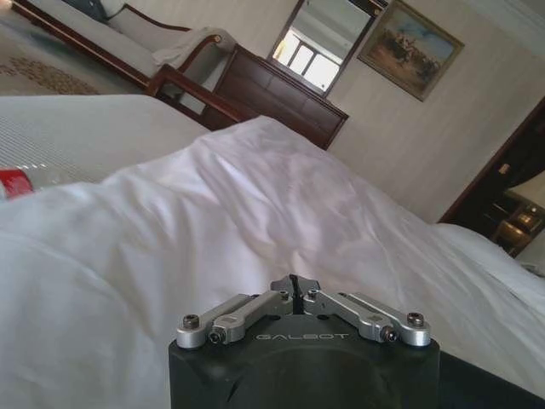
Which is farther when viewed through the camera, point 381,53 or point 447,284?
point 381,53

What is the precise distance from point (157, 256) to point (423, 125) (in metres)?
3.67

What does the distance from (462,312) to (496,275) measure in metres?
0.82

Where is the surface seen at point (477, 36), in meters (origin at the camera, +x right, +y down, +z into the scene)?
(1.915, -1.629, 3.138)

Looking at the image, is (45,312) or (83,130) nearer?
(45,312)

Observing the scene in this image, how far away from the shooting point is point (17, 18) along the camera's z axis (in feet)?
9.94

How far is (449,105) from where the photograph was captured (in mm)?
3345

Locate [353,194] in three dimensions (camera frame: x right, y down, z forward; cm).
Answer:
(22.6, -4.1, 95.0)

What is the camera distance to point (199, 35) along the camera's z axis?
2.66 meters

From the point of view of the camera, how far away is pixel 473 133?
341.3 cm

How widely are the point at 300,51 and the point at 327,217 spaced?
3.04m

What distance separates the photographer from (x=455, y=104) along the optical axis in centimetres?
333.9

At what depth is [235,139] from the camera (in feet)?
2.82

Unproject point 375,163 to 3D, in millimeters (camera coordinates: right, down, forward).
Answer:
(1075, -488, 3567)

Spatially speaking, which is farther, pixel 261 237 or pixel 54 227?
pixel 261 237

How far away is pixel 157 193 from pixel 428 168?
3692mm

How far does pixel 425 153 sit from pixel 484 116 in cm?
65.6

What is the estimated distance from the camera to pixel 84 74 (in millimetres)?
2720

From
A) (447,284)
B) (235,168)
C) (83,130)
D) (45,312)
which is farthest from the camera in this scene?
(83,130)

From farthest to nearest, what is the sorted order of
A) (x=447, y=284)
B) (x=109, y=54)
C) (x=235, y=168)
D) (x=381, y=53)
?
(x=381, y=53) > (x=109, y=54) > (x=447, y=284) > (x=235, y=168)

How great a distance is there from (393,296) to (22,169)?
1.754ft

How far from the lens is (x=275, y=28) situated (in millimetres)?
3197

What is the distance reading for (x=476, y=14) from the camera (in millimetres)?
3080
